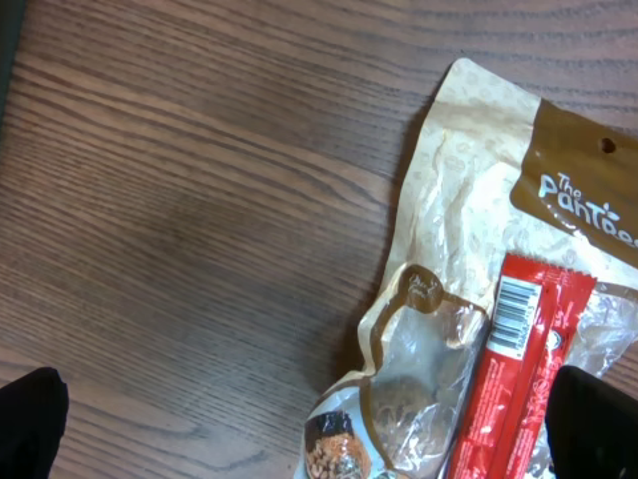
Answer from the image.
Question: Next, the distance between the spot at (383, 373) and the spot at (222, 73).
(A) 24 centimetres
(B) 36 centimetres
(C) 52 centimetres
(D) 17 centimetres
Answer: D

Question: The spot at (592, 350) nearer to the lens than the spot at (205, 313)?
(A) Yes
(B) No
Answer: A

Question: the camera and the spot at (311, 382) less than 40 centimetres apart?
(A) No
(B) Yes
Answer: B

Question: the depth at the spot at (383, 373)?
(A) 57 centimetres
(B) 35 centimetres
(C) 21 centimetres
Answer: C

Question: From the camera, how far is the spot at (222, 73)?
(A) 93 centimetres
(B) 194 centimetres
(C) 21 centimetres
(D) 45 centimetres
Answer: C

